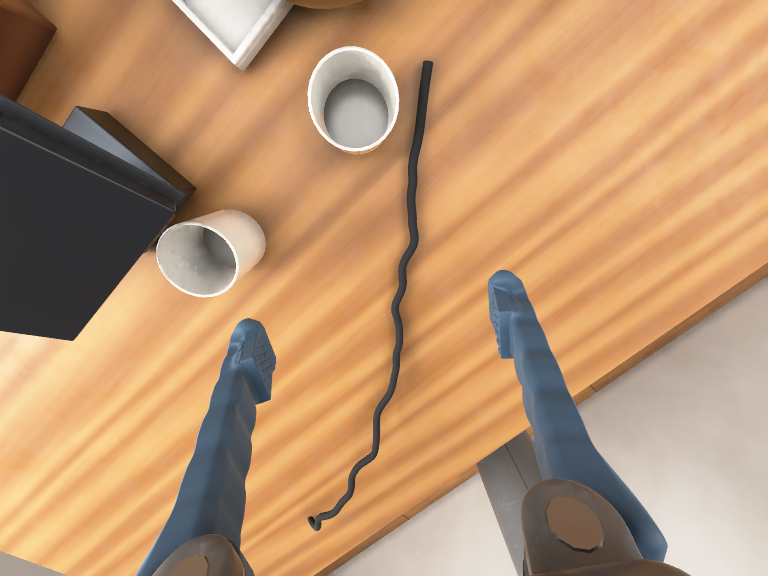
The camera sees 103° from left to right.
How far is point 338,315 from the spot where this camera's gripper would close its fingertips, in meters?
0.225

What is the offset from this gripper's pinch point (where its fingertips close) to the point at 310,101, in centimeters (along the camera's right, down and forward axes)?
(-5.2, -16.0, 5.8)

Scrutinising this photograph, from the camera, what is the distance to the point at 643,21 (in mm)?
297

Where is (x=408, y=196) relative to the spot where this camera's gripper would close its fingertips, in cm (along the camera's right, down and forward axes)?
(3.0, -11.8, 16.0)

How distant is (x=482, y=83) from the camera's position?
308mm

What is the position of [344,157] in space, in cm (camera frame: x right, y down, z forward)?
(-4.2, -13.8, 32.5)

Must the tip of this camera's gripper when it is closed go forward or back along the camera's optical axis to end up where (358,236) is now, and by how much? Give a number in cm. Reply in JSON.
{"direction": "forward", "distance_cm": 18.2}

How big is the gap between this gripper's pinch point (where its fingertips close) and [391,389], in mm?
272

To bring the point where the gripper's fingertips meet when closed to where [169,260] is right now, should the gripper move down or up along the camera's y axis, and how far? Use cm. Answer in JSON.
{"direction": "up", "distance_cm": 4.3}

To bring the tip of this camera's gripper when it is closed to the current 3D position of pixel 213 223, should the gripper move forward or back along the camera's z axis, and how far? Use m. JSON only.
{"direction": "forward", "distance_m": 0.098}

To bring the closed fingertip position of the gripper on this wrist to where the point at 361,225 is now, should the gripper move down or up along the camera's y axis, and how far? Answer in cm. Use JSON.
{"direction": "up", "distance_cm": 8.9}

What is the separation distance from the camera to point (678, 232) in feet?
1.245

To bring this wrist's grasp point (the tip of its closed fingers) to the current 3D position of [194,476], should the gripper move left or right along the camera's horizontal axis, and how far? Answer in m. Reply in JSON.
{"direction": "left", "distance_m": 0.050}

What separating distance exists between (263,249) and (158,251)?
3.98 inches

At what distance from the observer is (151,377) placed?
0.411 meters

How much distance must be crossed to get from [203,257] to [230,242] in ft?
0.306

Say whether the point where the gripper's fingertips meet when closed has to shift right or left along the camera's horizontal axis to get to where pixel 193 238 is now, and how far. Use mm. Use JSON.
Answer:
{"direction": "left", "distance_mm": 197}

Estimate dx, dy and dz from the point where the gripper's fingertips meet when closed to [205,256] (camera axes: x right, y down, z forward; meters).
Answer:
(-0.196, -0.053, 0.167)

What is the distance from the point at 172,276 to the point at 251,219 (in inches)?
3.87

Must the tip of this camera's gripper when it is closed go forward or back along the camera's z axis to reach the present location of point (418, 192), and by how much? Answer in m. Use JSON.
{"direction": "forward", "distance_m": 0.167}
